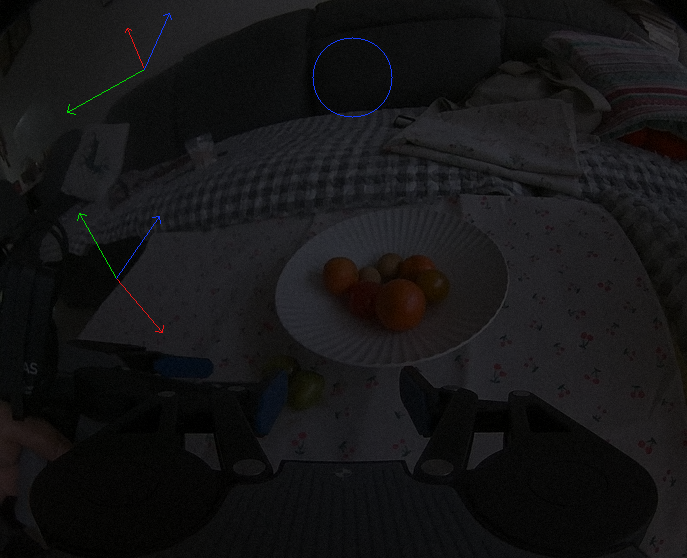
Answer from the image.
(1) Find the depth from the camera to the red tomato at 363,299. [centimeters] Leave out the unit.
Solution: 28.1
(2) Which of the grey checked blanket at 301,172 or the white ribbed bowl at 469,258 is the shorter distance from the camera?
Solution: white ribbed bowl
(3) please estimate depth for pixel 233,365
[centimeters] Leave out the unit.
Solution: 29.9
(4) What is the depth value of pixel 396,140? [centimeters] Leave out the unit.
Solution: 44.4
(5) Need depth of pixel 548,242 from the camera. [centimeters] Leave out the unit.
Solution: 30.5
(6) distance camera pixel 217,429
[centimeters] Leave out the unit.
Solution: 6.9
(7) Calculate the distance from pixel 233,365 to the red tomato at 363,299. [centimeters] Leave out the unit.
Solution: 14.4
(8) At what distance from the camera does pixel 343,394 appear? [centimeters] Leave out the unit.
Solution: 24.9
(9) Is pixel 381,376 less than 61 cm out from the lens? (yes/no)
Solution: yes
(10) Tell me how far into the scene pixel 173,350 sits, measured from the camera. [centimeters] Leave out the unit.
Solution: 33.8
